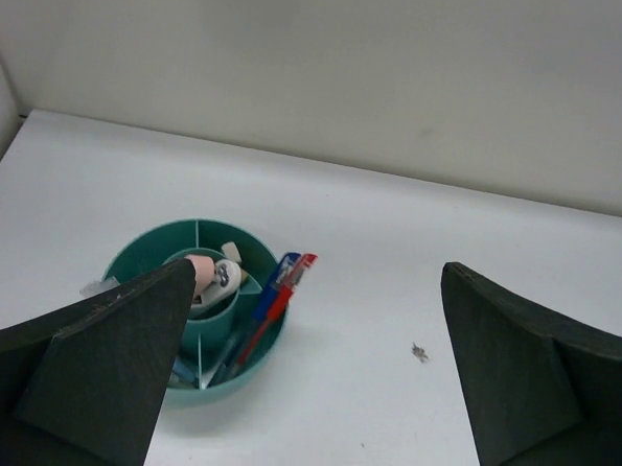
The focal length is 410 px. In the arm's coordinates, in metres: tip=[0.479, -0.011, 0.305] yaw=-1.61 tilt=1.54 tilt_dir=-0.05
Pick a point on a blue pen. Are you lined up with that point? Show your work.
Blue pen: at (270, 290)
Spot straight below the gripper: (239, 423)
Gap right in the image ≈ 0.003 m
Gap up in the image ≈ 0.081 m
Image right, in the arm's axes = (cos(yaw), sin(yaw)) = (cos(-1.61), sin(-1.61)) = (-0.039, -0.999)
Image up, in the arm's axes = (-sin(yaw), cos(yaw)) = (0.999, -0.039)
Move = gap right × image right + gap up × image up = 0.003 × (-0.039, -0.999) + 0.081 × (0.999, -0.039) = (0.081, -0.006) m
New position = tip + move = (0.479, -0.011) + (0.081, -0.006) = (0.560, -0.017) m
Distance to move = √(0.081² + (-0.006)²) = 0.081 m
Lined up (within 0.02 m)? 0.081 ≥ 0.02, so no
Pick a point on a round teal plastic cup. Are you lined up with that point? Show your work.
Round teal plastic cup: at (170, 241)
Spot straight below the gripper: (239, 423)
Gap right in the image ≈ -0.087 m
Gap up in the image ≈ 0.127 m
Image right, in the arm's axes = (cos(yaw), sin(yaw)) = (cos(-1.61), sin(-1.61)) = (-0.039, -0.999)
Image up, in the arm's axes = (-sin(yaw), cos(yaw)) = (0.999, -0.039)
Move = gap right × image right + gap up × image up = -0.087 × (-0.039, -0.999) + 0.127 × (0.999, -0.039) = (0.130, 0.082) m
New position = tip + move = (0.479, -0.011) + (0.130, 0.082) = (0.609, 0.071) m
Distance to move = √(0.130² + 0.082²) = 0.154 m
Lined up (within 0.02 m)? 0.154 ≥ 0.02, so no
